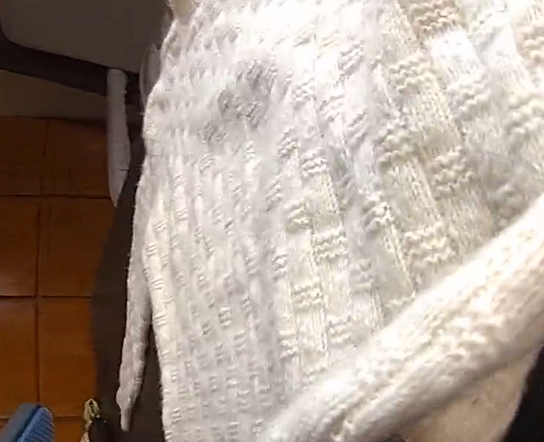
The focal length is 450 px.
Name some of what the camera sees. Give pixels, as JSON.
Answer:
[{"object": "sweater", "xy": [352, 136]}]

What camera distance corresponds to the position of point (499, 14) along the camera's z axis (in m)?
0.121

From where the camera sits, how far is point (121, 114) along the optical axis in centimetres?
107.8

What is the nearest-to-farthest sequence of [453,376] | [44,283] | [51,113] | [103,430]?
[453,376]
[103,430]
[44,283]
[51,113]

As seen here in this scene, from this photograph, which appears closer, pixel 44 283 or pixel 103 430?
pixel 103 430

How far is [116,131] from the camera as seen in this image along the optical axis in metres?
1.060

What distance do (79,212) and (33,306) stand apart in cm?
37.8

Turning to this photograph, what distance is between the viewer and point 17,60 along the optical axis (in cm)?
113.5

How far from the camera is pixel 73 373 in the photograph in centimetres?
121.2

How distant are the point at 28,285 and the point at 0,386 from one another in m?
0.341

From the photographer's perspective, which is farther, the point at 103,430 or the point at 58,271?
the point at 58,271

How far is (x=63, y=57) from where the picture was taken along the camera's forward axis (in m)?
1.156

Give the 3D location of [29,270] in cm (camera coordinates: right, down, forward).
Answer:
(-78.2, 14.7, 129.8)

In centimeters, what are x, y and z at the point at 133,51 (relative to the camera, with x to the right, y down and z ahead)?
(-35.1, -46.5, 110.6)

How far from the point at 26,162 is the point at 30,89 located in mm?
285

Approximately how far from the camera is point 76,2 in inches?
37.64

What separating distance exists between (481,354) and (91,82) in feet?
4.496

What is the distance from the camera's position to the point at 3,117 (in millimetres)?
1502
